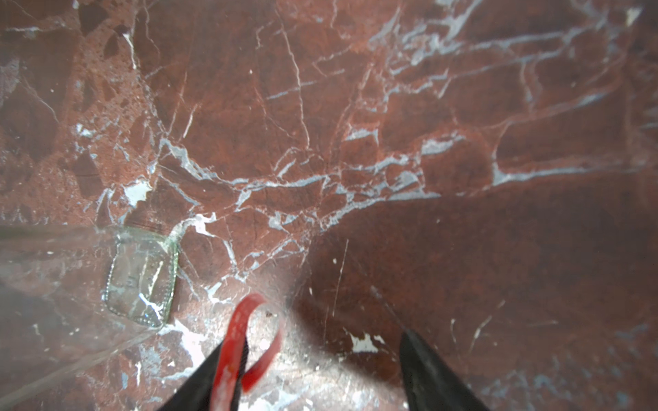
Up or down, and how much, to bring the fingers in line with the label at (235, 338) in the wrist camera picture? In metres, please.
up 0.009
If the gripper were to line up with the label at (235, 338), would it shift left or right?
left
how far away is the label at (235, 338) from the camera in this shot
In metres, please. Number only.
0.086
